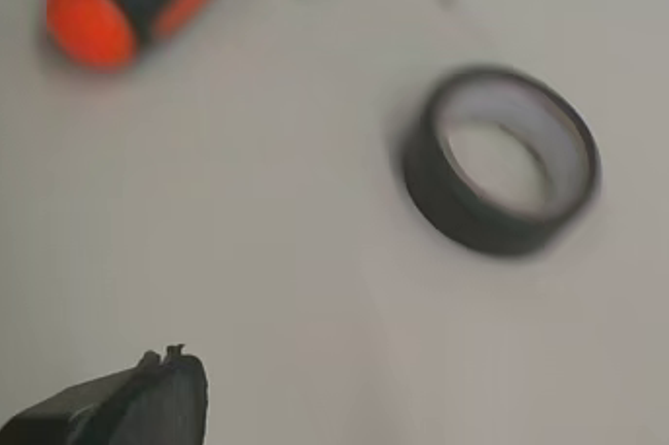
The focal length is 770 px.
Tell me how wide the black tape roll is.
4.7cm
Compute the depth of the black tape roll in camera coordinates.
20.4cm
